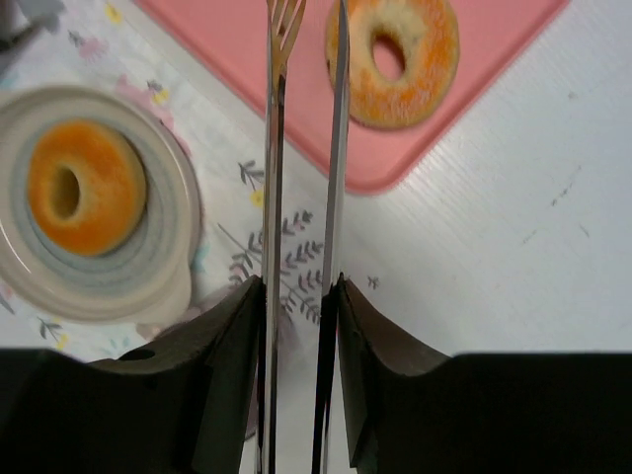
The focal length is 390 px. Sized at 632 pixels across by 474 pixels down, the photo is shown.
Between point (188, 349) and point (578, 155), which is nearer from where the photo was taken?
point (188, 349)

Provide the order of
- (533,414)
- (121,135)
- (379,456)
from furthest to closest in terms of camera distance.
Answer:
(121,135)
(379,456)
(533,414)

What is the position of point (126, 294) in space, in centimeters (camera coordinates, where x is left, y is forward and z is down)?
(15.7, 31.9, 4.3)

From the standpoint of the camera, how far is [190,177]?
295mm

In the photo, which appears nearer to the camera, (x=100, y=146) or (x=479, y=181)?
(x=100, y=146)

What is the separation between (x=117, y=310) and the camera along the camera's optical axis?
0.320 metres

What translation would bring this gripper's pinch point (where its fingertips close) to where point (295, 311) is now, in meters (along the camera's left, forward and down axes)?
(0.010, 0.167, 0.039)

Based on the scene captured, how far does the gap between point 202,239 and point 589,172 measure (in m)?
0.292

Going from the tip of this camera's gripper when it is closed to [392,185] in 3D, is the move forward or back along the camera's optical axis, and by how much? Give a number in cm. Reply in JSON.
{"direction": "forward", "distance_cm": 13.4}

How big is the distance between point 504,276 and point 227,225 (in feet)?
0.714

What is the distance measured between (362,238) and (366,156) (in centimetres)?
6.2

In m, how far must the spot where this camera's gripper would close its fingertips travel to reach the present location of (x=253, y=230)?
0.164

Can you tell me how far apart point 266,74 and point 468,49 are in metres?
0.142

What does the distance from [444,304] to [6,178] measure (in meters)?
0.365

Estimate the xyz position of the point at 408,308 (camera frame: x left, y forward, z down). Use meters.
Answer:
(-0.073, 0.307, 0.052)

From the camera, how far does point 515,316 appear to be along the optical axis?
0.300 meters

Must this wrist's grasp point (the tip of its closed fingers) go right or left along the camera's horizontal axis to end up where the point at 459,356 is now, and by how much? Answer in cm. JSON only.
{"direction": "right", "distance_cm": 1.9}

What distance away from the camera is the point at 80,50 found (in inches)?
11.40

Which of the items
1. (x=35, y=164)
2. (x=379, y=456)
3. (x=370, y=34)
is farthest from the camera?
(x=35, y=164)

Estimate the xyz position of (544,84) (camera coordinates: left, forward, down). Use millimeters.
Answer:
(-158, 265, -110)

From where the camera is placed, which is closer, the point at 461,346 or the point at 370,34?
the point at 370,34

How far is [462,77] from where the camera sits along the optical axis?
0.874ft

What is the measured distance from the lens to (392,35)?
9.54 inches

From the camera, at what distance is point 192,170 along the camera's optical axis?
29.7 centimetres

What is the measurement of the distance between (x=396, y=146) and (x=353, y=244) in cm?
8.0

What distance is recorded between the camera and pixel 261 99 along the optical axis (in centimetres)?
28.1

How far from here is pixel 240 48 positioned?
10.92 inches
